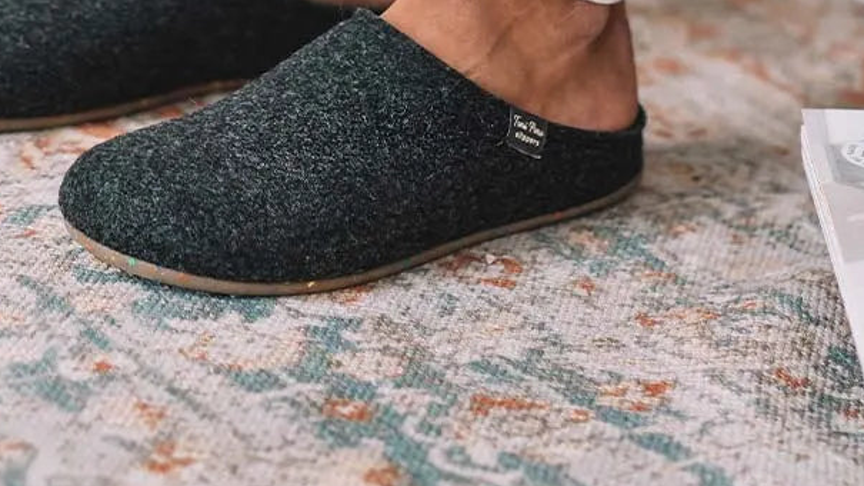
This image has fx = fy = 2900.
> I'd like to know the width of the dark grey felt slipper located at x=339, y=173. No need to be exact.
0.1 meters
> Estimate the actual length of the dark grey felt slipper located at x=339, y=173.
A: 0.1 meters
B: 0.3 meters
B
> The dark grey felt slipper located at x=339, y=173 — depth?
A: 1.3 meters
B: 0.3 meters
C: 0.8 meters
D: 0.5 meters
A
